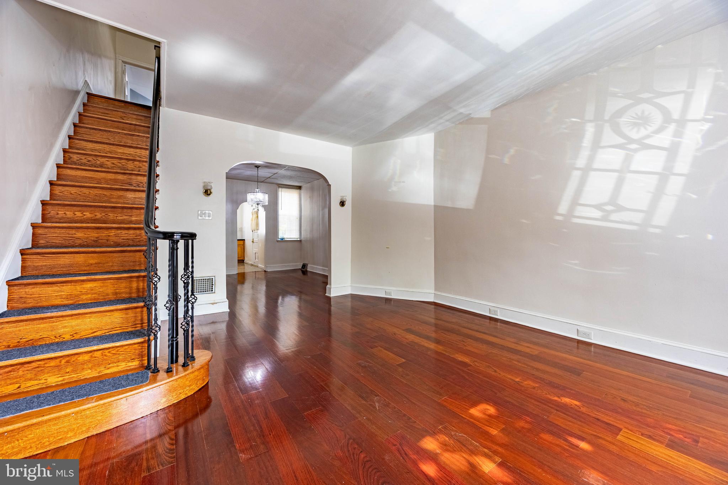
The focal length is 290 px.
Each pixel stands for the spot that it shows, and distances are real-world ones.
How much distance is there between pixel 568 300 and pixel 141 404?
3.83 metres

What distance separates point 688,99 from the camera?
248cm

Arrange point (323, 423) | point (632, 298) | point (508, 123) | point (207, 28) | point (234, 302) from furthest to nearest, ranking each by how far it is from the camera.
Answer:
point (234, 302), point (508, 123), point (632, 298), point (207, 28), point (323, 423)

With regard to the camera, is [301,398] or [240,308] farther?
[240,308]

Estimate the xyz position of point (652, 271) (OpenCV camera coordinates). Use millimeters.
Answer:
(2610, 264, 2650)

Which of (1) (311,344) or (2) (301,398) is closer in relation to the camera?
(2) (301,398)

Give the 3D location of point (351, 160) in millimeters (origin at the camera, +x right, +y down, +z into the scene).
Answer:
(-228, -1510, 5367)

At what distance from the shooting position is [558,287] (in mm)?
3244

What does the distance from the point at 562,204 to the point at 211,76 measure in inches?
155

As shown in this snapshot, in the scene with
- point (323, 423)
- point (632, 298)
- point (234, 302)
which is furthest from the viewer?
point (234, 302)

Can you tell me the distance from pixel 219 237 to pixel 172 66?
203 centimetres

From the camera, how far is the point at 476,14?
210 centimetres

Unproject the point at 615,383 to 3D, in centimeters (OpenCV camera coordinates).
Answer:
(189, 106, 220)

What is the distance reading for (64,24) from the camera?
3010mm

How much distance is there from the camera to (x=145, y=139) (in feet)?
11.7

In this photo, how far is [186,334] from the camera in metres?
2.02

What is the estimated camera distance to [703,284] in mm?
2414

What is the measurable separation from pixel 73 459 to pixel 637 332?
4.16 m

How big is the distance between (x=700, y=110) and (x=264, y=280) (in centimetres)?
691

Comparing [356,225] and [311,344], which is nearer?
[311,344]

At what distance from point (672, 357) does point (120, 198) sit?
5.31 meters

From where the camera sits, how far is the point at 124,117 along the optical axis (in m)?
3.82

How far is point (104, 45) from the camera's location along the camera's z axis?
4820 mm
